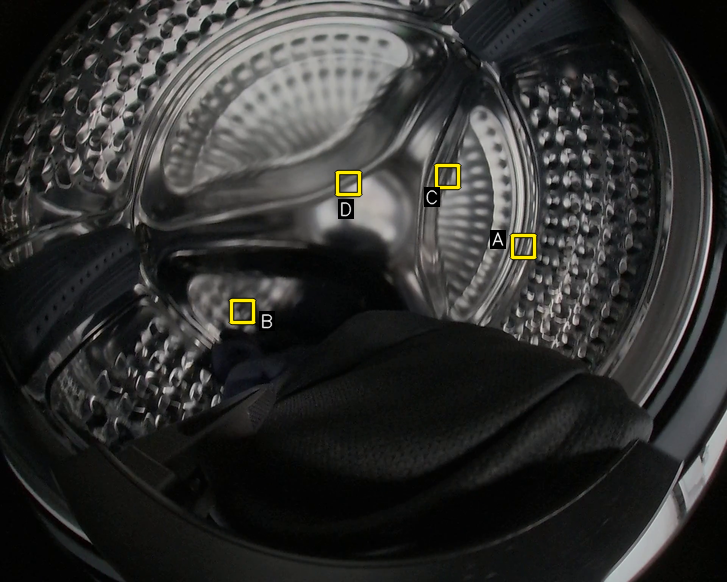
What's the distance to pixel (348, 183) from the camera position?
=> 15.3 cm
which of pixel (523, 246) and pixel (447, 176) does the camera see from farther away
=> pixel (523, 246)
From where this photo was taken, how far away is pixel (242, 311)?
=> 20.5 cm
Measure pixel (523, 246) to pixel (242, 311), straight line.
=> 37.5 cm
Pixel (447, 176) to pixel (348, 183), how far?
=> 10.5 cm
